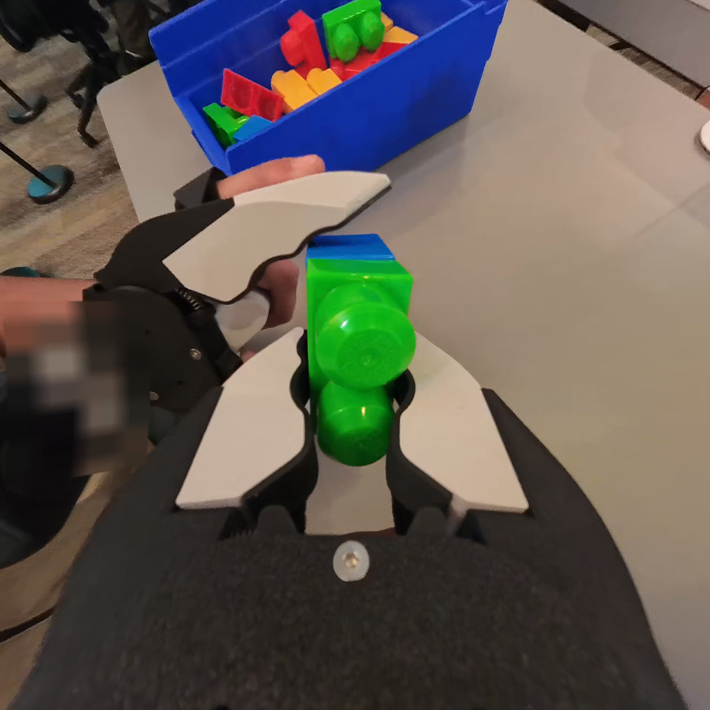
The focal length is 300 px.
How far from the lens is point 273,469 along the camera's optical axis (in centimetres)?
6.8

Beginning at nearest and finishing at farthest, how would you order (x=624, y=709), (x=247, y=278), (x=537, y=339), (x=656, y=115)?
(x=624, y=709)
(x=247, y=278)
(x=537, y=339)
(x=656, y=115)

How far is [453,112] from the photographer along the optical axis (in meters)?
0.327

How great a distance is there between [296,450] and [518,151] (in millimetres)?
395

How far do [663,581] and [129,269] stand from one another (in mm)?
354

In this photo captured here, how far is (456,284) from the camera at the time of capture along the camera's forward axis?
0.926 feet

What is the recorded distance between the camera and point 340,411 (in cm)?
8.9

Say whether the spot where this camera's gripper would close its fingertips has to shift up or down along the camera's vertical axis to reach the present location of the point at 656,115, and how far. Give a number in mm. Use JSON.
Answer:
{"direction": "up", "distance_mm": 239}

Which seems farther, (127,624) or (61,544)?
(61,544)

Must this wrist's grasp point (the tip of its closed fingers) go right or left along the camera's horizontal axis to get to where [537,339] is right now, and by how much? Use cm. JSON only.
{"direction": "right", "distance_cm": 15.7}

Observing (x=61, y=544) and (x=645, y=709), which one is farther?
(x=61, y=544)

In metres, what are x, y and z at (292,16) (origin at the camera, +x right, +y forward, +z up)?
(-0.071, 0.337, 0.382)

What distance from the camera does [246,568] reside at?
4.8cm

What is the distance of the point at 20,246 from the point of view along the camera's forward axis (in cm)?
147.6

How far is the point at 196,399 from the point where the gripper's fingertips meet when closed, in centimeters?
9.0

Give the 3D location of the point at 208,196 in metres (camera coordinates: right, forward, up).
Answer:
(-0.060, 0.122, 0.065)

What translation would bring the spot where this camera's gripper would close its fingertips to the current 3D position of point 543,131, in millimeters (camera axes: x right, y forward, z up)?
(205, 180, 233)

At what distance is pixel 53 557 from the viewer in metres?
0.259

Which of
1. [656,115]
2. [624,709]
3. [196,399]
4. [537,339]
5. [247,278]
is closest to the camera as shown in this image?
[624,709]

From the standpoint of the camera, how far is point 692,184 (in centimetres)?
27.9

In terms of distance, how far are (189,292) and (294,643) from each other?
131mm

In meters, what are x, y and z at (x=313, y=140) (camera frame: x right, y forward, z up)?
(-0.037, 0.264, 0.190)

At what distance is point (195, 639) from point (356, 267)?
8.6cm

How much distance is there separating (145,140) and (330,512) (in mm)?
533

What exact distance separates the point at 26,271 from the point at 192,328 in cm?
182.9

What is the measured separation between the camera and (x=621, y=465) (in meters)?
0.218

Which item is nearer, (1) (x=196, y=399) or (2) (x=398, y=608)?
(2) (x=398, y=608)
